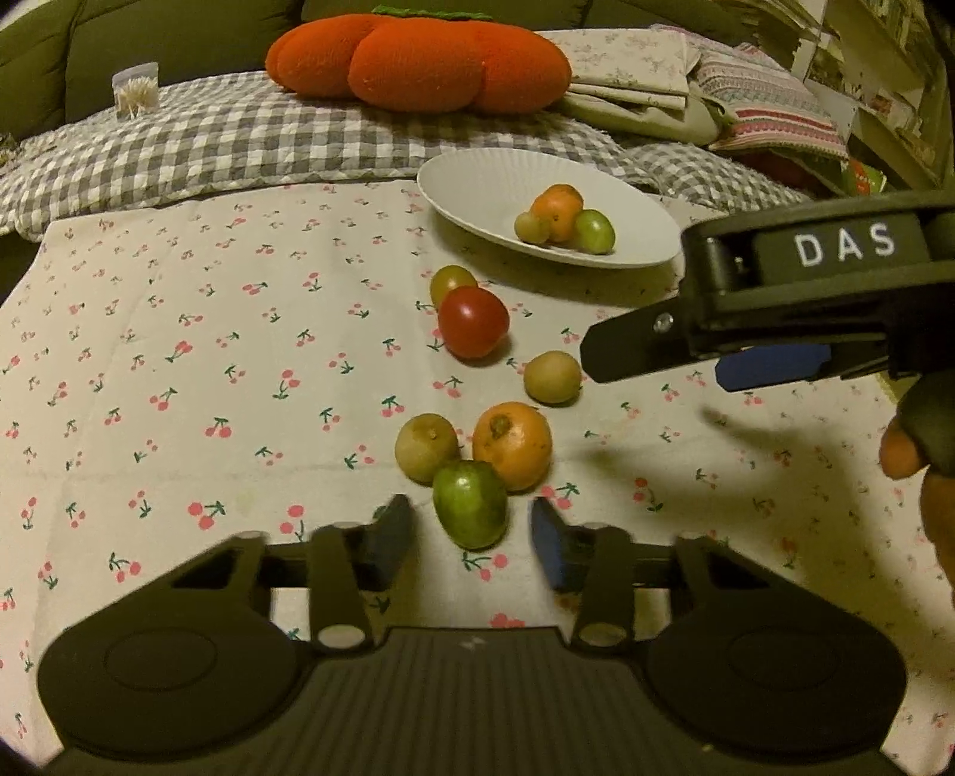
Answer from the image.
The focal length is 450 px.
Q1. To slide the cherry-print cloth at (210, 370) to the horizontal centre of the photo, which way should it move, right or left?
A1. right

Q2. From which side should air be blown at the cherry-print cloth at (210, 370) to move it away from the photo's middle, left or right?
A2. right

